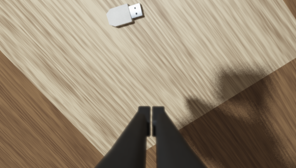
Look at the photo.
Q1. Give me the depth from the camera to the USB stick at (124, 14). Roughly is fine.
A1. 18cm

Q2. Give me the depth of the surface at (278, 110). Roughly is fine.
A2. 19cm

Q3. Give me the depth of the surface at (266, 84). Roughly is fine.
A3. 19cm

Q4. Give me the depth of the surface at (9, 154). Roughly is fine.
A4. 30cm

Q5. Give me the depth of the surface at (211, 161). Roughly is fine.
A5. 23cm

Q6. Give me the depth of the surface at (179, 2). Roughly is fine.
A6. 18cm

